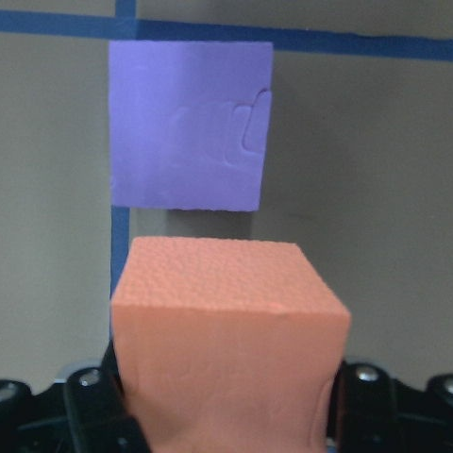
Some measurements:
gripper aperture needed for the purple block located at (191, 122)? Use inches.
2.3 inches.

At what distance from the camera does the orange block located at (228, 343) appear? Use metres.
0.106 metres.

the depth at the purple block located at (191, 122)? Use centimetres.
16.3 centimetres.

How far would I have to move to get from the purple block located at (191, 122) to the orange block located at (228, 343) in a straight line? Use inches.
3.5 inches.

